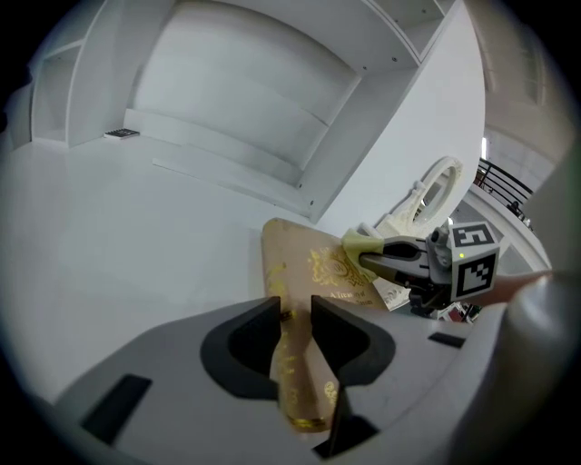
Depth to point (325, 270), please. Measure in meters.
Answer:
approx. 0.160 meters
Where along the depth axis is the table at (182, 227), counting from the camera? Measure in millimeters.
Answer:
approx. 147 millimeters
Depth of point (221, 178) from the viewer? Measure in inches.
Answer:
approx. 11.0 inches
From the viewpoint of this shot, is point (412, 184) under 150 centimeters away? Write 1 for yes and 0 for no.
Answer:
1
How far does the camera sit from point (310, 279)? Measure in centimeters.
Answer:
approx. 13.8 centimeters
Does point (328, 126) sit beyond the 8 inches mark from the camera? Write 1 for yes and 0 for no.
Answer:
1
